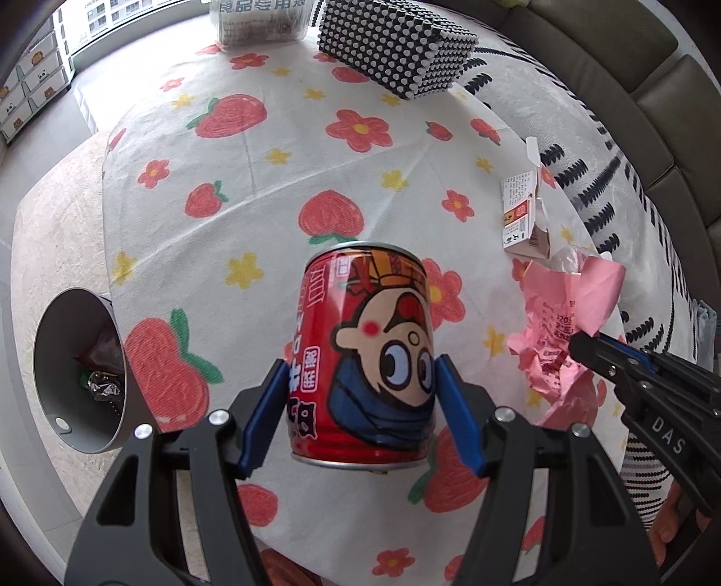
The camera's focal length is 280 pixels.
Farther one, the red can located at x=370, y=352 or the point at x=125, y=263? The point at x=125, y=263 is more distant.
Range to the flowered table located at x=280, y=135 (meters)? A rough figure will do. The camera is 0.22 m from the flowered table located at x=280, y=135.
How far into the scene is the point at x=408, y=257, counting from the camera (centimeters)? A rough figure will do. Somewhere near 12 cm.
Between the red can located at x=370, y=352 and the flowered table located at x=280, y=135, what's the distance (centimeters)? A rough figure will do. My estimate is 22 cm.
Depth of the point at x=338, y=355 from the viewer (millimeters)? I'd estimate 95 mm.
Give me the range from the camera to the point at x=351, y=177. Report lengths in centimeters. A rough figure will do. Around 22 cm.
